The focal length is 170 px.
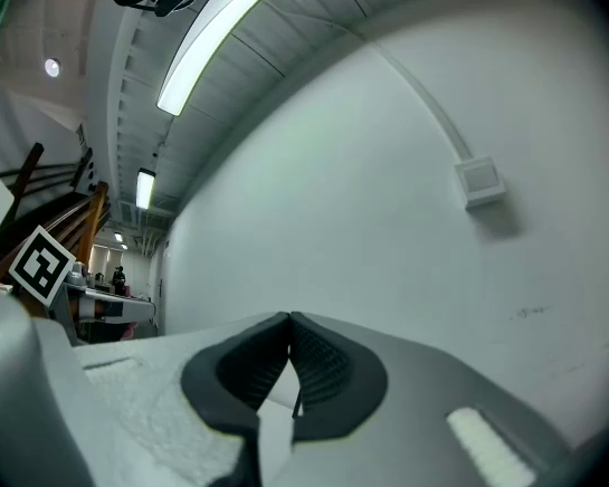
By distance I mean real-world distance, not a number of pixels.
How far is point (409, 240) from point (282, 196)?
495 mm

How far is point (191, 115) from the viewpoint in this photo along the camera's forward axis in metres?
1.102

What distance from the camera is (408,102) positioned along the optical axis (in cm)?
37.2

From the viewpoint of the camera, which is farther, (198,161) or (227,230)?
(198,161)

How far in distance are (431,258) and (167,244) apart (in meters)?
3.715

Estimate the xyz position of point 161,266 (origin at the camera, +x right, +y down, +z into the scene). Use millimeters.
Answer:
(-2922, 531, 2785)

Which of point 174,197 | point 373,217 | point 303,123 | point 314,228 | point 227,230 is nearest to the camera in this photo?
point 373,217

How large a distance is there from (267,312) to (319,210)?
1.366 feet

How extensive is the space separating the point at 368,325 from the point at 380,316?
0.125 ft

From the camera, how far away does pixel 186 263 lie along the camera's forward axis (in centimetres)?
148.6

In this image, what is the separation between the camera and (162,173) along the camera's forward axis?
1792mm

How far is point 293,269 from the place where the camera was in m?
0.564

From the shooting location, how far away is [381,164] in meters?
0.420

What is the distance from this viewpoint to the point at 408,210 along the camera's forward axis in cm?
36.5

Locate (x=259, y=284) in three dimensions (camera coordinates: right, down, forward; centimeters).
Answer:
(-18.0, 16.8, 66.4)

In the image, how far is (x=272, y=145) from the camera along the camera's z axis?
0.799 metres

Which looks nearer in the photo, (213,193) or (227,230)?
(227,230)

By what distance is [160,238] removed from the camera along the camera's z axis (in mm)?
3660

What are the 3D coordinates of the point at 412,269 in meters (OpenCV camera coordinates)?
(0.240, 0.061, 0.343)

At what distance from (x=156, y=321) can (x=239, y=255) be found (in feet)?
12.573

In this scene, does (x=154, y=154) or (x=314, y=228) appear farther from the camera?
(x=154, y=154)

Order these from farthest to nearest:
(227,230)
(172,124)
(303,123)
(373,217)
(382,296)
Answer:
(172,124) > (227,230) > (303,123) > (373,217) > (382,296)

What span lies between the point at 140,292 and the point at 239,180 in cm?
684.6
